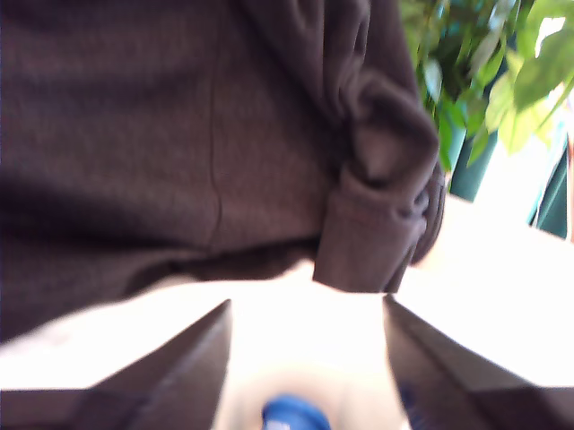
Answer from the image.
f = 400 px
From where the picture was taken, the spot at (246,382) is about 26 centimeters away.
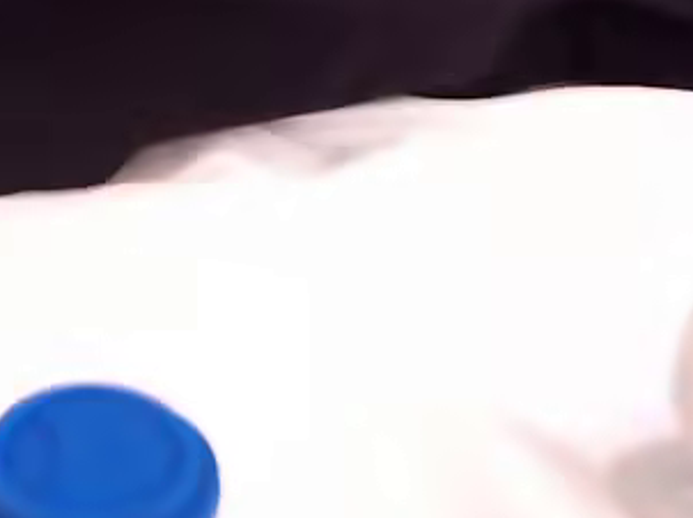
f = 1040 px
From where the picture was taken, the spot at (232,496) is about 19 centimeters away.
